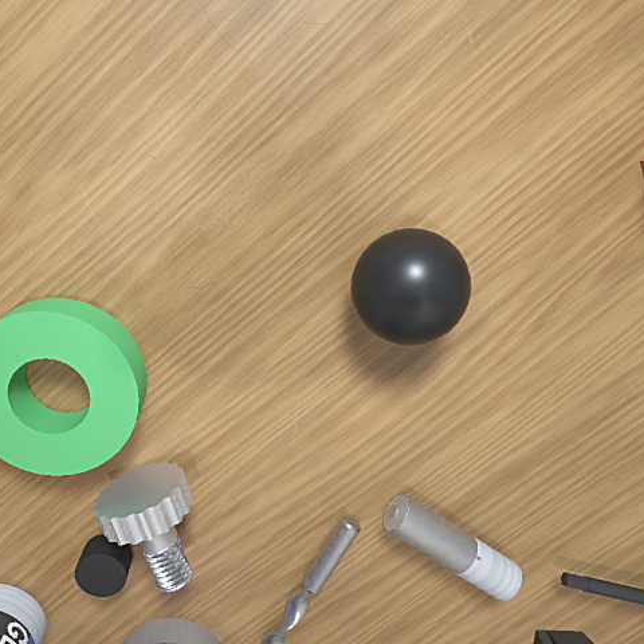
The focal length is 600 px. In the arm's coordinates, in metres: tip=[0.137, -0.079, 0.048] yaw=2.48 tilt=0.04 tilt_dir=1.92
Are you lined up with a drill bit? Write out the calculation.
Drill bit: at (315, 576)
Where the gripper would land: (260, 362)
Error right in the picture ~ 0.027 m
Error up in the picture ~ -0.100 m
Picture right, in the arm's axes = (cos(yaw), sin(yaw)) = (cos(2.48), sin(2.48)) = (-0.789, 0.614)
Picture up, in the arm's axes = (-sin(yaw), cos(yaw)) = (-0.614, -0.789)
Move = error right * picture right + error up * picture up = 0.027 * (-0.789, 0.614) + (-0.100) * (-0.614, -0.789) = (0.040, 0.095) m
New position = tip + move = (0.137, -0.079) + (0.040, 0.095) = (0.177, 0.016) m
Distance to move = sqrt(0.040**2 + 0.095**2) = 0.103 m
Lined up (within 0.02 m)? 0.103 >= 0.02, so no
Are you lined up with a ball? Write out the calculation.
Ball: at (411, 286)
Where the gripper would land: (260, 362)
Error right in the picture ~ 0.050 m
Error up in the picture ~ 0.044 m
Picture right, in the arm's axes = (cos(yaw), sin(yaw)) = (cos(2.48), sin(2.48)) = (-0.789, 0.614)
Picture up, in the arm's axes = (-sin(yaw), cos(yaw)) = (-0.614, -0.789)
Move = error right * picture right + error up * picture up = 0.050 * (-0.789, 0.614) + 0.044 * (-0.614, -0.789) = (-0.066, -0.004) m
New position = tip + move = (0.137, -0.079) + (-0.066, -0.004) = (0.071, -0.083) m
Distance to move = sqrt((-0.066)**2 + (-0.004)**2) = 0.066 m
Lined up (within 0.02 m)? 0.066 >= 0.02, so no
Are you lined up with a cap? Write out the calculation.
Cap: at (103, 566)
Where the gripper would land: (260, 362)
Error right in the picture ~ -0.067 m
Error up in the picture ~ -0.091 m
Picture right, in the arm's axes = (cos(yaw), sin(yaw)) = (cos(2.48), sin(2.48)) = (-0.789, 0.614)
Picture up, in the arm's axes = (-sin(yaw), cos(yaw)) = (-0.614, -0.789)
Move = error right * picture right + error up * picture up = -0.067 * (-0.789, 0.614) + (-0.091) * (-0.614, -0.789) = (0.109, 0.031) m
New position = tip + move = (0.137, -0.079) + (0.109, 0.031) = (0.246, -0.048) m
Distance to move = sqrt(0.109**2 + 0.031**2) = 0.113 m
Lined up (within 0.02 m)? 0.113 >= 0.02, so no
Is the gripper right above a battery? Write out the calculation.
Battery: at (451, 548)
Where the gripper would land: (260, 362)
Error right in the picture ~ 0.084 m
Error up in the picture ~ -0.077 m
Picture right, in the arm's axes = (cos(yaw), sin(yaw)) = (cos(2.48), sin(2.48)) = (-0.789, 0.614)
Picture up, in the arm's axes = (-sin(yaw), cos(yaw)) = (-0.614, -0.789)
Move = error right * picture right + error up * picture up = 0.084 * (-0.789, 0.614) + (-0.077) * (-0.614, -0.789) = (-0.019, 0.112) m
New position = tip + move = (0.137, -0.079) + (-0.019, 0.112) = (0.118, 0.033) m
Distance to move = sqrt((-0.019)**2 + 0.112**2) = 0.114 m
Lined up (within 0.02 m)? 0.114 >= 0.02, so no
